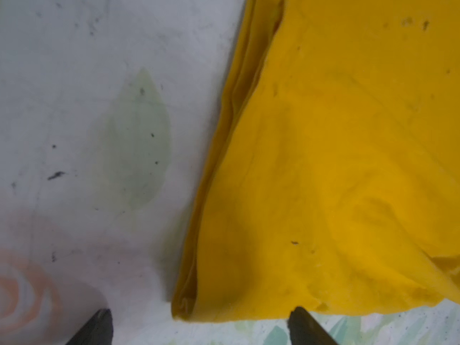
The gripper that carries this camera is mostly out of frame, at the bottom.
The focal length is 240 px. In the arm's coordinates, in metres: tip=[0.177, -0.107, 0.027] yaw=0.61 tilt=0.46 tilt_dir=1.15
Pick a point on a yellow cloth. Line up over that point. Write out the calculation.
Yellow cloth: at (375, 187)
Going straight down, the gripper lands at: (190, 305)
Error right in the picture ≈ 0.112 m
Error up in the picture ≈ 0.039 m
Picture right, in the arm's axes = (cos(yaw), sin(yaw)) = (cos(0.61), sin(0.61)) = (0.820, 0.573)
Picture up, in the arm's axes = (-sin(yaw), cos(yaw)) = (-0.573, 0.820)
Move = error right × picture right + error up × picture up = 0.112 × (0.820, 0.573) + 0.039 × (-0.573, 0.820) = (0.069, 0.096) m
New position = tip + move = (0.177, -0.107) + (0.069, 0.096) = (0.246, -0.011) m
Distance to move = √(0.069² + 0.096²) = 0.118 m
Lined up before moving (within 0.02 m)? 0.118 ≥ 0.02, so no
